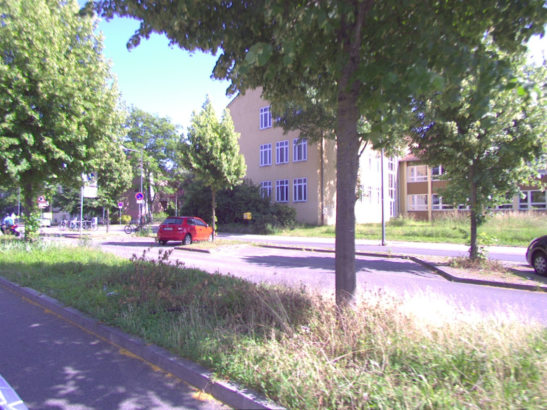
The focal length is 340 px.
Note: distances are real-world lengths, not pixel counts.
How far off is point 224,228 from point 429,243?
15.2 m

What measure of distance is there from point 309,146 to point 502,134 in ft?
71.7

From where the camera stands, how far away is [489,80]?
2.75 metres

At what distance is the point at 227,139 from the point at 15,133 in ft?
26.9

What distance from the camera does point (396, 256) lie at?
1327cm

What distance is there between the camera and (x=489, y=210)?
9.96 metres

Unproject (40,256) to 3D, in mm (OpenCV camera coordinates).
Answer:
(-6238, 1336, 8871)

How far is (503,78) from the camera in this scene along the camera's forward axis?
8.61 ft

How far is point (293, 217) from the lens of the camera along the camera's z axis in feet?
86.9

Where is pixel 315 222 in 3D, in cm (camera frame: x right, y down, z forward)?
(354, 149, 2915)

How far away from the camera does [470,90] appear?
2651 mm

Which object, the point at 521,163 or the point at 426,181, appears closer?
the point at 521,163

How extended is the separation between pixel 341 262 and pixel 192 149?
8.40m

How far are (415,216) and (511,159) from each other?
35.6m

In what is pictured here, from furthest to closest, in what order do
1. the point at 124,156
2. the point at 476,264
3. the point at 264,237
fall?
the point at 124,156, the point at 264,237, the point at 476,264

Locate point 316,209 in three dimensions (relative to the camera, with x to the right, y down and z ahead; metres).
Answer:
(3.60, 0.36, 29.35)

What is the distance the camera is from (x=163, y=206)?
5879cm

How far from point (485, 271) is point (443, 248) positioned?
6.62 meters

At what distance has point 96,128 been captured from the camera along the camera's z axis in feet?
35.5

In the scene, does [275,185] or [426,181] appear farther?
[426,181]

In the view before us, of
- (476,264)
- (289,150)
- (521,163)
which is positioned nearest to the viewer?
(476,264)

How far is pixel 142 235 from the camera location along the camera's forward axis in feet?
80.9

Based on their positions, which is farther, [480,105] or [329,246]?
[329,246]
